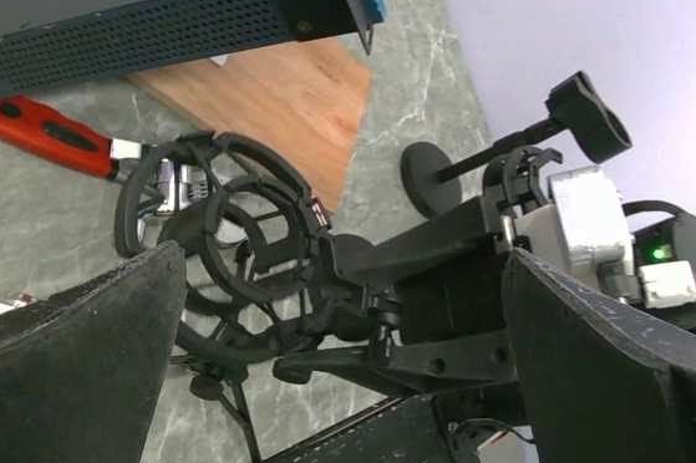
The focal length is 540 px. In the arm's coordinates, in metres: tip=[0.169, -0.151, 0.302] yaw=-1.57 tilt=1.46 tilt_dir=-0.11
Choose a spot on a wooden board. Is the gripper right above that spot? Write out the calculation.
Wooden board: pixel (284, 95)
Spot straight below the gripper: (24, 388)
Offset right in the image ≈ 0.149 m
Offset up in the image ≈ 0.310 m
Image right, in the arm's axes = (cos(yaw), sin(yaw)) = (cos(-1.57), sin(-1.57)) = (0.001, -1.000)
Image up, in the arm's axes = (-sin(yaw), cos(yaw)) = (1.000, 0.001)
Move = offset right × image right + offset up × image up = 0.149 × (0.001, -1.000) + 0.310 × (1.000, 0.001) = (0.310, -0.149) m
Target = tip + move = (0.169, -0.151) + (0.310, -0.149) = (0.479, -0.300) m
Distance to move = √(0.310² + (-0.149)²) = 0.344 m
Lined up (within 0.02 m)? 0.344 ≥ 0.02, so no
